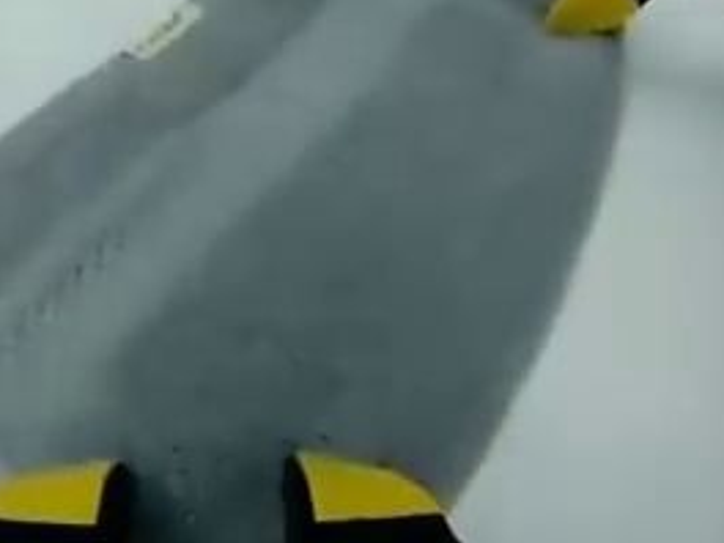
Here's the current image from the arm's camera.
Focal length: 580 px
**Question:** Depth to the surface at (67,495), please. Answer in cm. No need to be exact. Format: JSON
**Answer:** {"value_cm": 9}

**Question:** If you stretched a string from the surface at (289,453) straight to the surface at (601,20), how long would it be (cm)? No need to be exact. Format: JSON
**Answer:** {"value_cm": 21}

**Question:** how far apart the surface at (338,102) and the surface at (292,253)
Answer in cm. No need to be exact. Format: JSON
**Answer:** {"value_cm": 7}

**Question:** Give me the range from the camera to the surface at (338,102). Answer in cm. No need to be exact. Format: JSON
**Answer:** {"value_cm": 20}

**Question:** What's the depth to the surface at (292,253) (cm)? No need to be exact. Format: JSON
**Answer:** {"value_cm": 16}

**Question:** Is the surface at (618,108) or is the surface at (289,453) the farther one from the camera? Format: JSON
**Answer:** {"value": "surface at (618,108)"}

